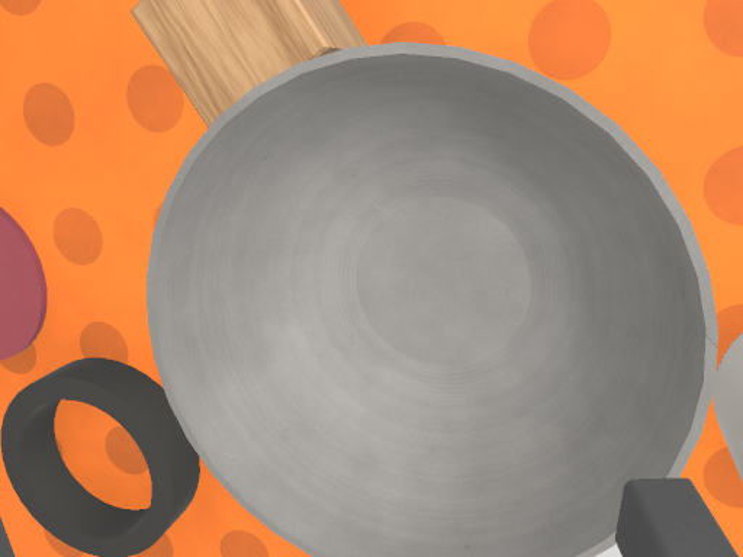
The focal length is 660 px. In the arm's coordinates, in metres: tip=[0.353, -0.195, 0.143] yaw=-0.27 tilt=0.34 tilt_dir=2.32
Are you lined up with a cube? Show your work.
Cube: at (240, 42)
Going straight down, the gripper lands at: (478, 242)
Offset right in the image ≈ -0.071 m
Offset up in the image ≈ 0.075 m
Image right, in the arm's axes = (cos(yaw), sin(yaw)) = (cos(-0.27), sin(-0.27)) = (0.964, -0.267)
Image up, in the arm's axes = (-sin(yaw), cos(yaw)) = (0.267, 0.964)
Move = offset right × image right + offset up × image up = -0.071 × (0.964, -0.267) + 0.075 × (0.267, 0.964) = (-0.048, 0.091) m
Goal = tip + move = (0.353, -0.195) + (-0.048, 0.091) = (0.305, -0.104) m
Length of the move = √((-0.048)² + 0.091²) = 0.103 m
Lined up (within 0.02 m)? 0.103 ≥ 0.02, so no
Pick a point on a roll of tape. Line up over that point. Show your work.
Roll of tape: at (60, 486)
Going straight down, the gripper lands at: (478, 242)
Offset right in the image ≈ -0.219 m
Offset up in the image ≈ -0.137 m
Image right, in the arm's axes = (cos(yaw), sin(yaw)) = (cos(-0.27), sin(-0.27)) = (0.964, -0.267)
Image up, in the arm's axes = (-sin(yaw), cos(yaw)) = (0.267, 0.964)
Move = offset right × image right + offset up × image up = -0.219 × (0.964, -0.267) + (-0.137) × (0.267, 0.964) = (-0.248, -0.074) m
Goal = tip + move = (0.353, -0.195) + (-0.248, -0.074) = (0.105, -0.269) m
Length of the move = √((-0.248)² + (-0.074)²) = 0.259 m
Lined up already (within 0.02 m)? 0.259 ≥ 0.02, so no
